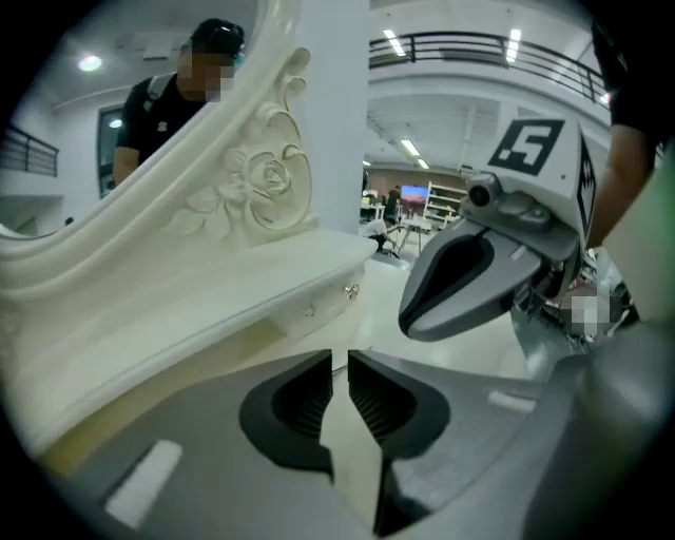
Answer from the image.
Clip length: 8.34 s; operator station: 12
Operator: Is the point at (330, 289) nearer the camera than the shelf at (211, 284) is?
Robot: no
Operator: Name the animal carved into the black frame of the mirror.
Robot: No animal; it's a flower on a cream-white frame.
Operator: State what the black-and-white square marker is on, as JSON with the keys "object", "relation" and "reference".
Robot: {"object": "black-and-white square marker", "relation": "on", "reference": "white block on top of the other gripper"}
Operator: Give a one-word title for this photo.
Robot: Grippers
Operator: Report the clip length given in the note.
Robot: The clip length is 8.34 s.
